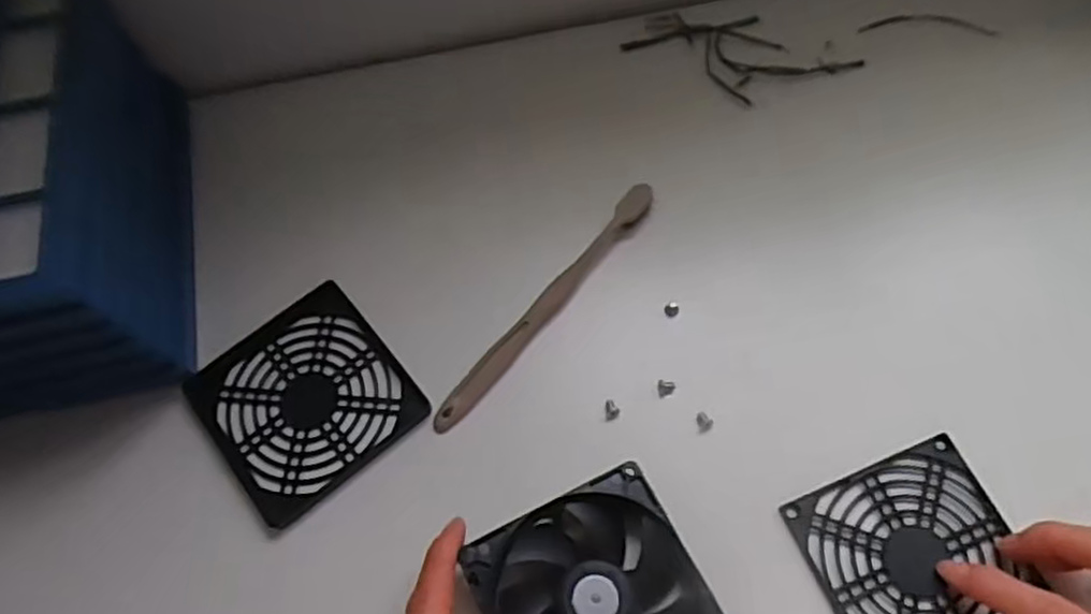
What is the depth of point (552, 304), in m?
0.40
